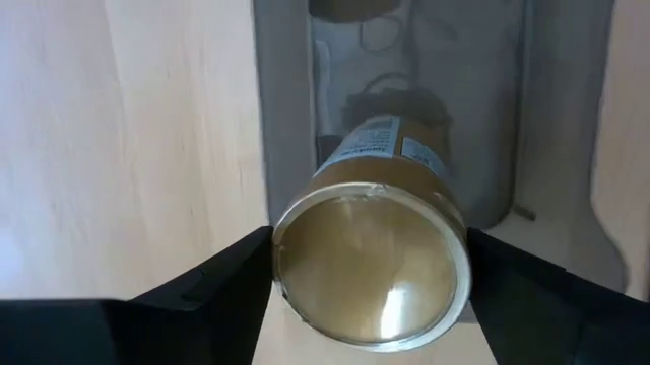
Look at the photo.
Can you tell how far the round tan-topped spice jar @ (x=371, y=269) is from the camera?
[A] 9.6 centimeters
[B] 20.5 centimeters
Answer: A
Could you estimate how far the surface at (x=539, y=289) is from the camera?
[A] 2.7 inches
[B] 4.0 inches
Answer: A
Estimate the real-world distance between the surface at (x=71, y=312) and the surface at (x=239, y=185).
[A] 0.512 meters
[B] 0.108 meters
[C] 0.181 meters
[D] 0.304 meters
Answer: C
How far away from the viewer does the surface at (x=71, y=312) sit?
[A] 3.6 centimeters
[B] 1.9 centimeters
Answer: A
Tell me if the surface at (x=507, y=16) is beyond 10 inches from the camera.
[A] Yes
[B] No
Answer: B
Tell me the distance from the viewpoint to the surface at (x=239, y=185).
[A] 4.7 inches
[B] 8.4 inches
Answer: B
